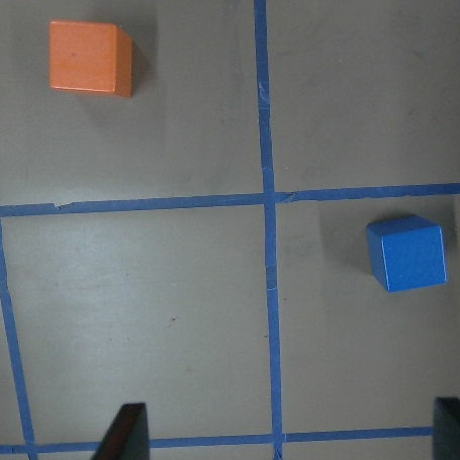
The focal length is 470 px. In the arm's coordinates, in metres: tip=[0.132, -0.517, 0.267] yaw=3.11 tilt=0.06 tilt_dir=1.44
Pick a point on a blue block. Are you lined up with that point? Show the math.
Blue block: at (406, 246)
Spot straight below the gripper: (268, 262)
Gap right in the picture ≈ 0.109 m
Gap up in the picture ≈ 0.021 m
Picture right, in the arm's axes = (cos(yaw), sin(yaw)) = (cos(3.11), sin(3.11)) = (-1.000, 0.032)
Picture up, in the arm's axes = (-sin(yaw), cos(yaw)) = (-0.032, -1.000)
Move = gap right * picture right + gap up * picture up = 0.109 * (-1.000, 0.032) + 0.021 * (-0.032, -1.000) = (-0.110, -0.018) m
New position = tip + move = (0.132, -0.517) + (-0.110, -0.018) = (0.022, -0.535) m
Length of the move = sqrt((-0.110)^2 + (-0.018)^2) = 0.111 m
Lined up (within 0.02 m)? 0.111 >= 0.02, so no
